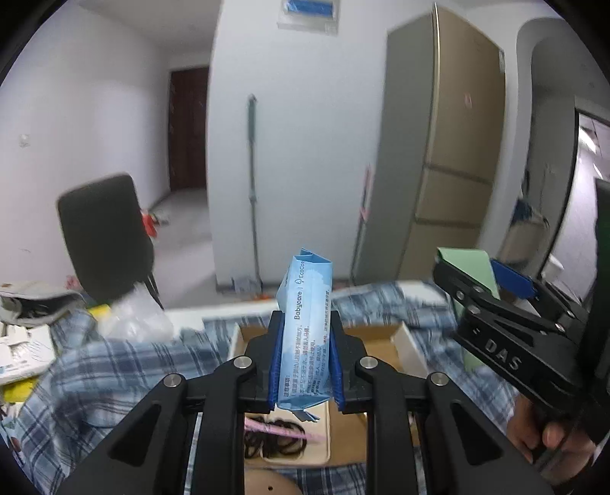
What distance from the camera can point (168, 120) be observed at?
2.819m

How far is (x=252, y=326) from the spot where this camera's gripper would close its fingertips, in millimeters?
185

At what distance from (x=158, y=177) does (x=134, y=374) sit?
11.903 ft

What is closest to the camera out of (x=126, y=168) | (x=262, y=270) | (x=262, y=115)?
(x=262, y=115)

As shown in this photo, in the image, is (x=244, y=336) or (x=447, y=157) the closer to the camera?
(x=244, y=336)

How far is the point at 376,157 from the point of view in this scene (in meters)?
1.228

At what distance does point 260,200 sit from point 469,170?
1.079 m

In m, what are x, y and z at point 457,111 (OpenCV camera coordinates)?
(0.634, -0.606, 0.678)

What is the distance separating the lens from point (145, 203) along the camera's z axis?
253.2cm

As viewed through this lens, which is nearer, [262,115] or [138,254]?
[138,254]

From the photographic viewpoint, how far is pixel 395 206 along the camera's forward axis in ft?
3.551

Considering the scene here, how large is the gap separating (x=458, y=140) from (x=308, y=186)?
817mm

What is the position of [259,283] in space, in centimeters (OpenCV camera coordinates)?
(-29.4, 17.2, 148.1)

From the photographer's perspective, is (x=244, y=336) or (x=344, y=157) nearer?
(x=244, y=336)

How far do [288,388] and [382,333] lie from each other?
0.901 ft

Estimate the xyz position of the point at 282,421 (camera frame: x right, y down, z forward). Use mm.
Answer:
(-24, 176, 206)

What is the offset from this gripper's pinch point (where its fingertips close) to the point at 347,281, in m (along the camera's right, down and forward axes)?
(0.301, 0.135, 1.499)

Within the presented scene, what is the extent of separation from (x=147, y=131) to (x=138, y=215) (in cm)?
254.3

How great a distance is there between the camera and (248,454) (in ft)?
0.563

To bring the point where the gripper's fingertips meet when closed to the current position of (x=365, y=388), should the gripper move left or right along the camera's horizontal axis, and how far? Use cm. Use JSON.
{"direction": "right", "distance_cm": 2.1}

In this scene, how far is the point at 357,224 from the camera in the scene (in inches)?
56.09

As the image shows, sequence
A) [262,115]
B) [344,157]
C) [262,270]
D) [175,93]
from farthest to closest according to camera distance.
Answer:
[175,93] > [262,270] > [344,157] > [262,115]

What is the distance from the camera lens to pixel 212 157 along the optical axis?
3.491 feet

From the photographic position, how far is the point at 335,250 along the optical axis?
4.885 ft

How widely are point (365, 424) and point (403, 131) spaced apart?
3.728 ft

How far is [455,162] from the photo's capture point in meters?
0.800

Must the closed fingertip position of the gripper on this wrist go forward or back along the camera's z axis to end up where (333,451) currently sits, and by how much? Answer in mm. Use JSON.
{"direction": "forward", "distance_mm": 56}
